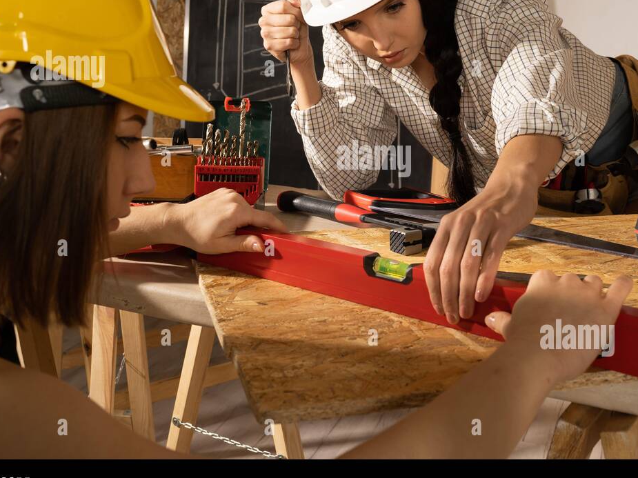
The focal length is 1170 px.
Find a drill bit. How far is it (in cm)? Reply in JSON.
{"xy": [243, 125], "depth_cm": 180.9}
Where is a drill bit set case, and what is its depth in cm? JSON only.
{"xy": [236, 150], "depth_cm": 178.2}
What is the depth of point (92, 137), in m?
1.16
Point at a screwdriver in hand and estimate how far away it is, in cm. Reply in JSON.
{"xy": [287, 51], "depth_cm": 183.5}
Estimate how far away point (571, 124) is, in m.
1.58
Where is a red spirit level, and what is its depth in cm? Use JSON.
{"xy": [412, 297], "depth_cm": 129.7}
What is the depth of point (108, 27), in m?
1.18
